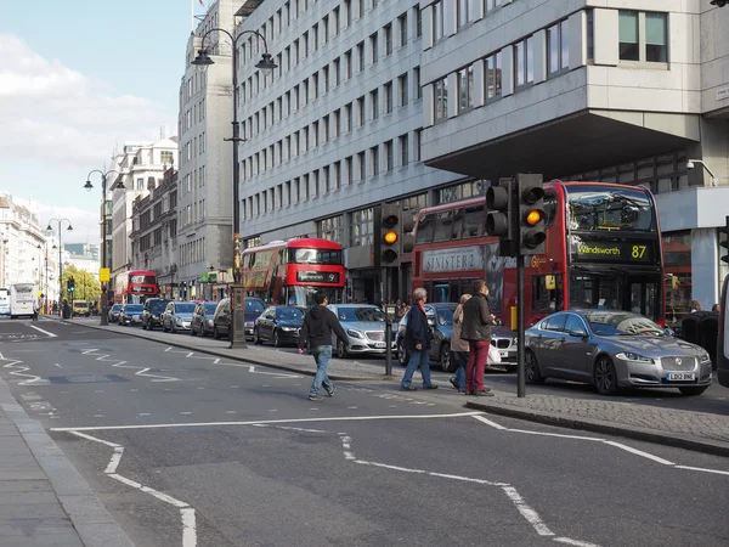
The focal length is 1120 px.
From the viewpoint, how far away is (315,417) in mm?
14680

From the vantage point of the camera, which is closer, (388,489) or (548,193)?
(388,489)

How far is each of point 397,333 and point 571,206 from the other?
18.6 ft

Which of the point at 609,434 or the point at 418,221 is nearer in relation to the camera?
the point at 609,434

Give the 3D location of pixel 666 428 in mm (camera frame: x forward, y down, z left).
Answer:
(12227, 1688, -3290)

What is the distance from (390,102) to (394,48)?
273cm

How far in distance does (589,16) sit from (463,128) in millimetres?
7967

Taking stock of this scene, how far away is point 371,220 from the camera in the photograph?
56812mm

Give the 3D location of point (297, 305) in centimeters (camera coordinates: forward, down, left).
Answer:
(4266, 122, 256)

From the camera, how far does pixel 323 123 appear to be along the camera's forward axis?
64.9 meters

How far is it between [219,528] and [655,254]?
1882 cm

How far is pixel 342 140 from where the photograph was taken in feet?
202

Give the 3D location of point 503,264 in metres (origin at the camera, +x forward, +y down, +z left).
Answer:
(26.80, -0.22, -3.32)

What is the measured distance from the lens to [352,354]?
30.5 meters

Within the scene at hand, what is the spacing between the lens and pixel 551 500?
326 inches

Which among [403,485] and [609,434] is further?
[609,434]

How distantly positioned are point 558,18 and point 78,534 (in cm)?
3001

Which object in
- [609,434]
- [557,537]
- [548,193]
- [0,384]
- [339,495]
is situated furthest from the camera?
[548,193]

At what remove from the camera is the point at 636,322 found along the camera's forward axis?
19203 millimetres

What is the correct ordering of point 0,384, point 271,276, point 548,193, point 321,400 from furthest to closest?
point 271,276 > point 548,193 > point 0,384 > point 321,400

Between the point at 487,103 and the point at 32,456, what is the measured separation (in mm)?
29937

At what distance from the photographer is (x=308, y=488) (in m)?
9.02

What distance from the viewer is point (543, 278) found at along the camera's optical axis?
24.6m
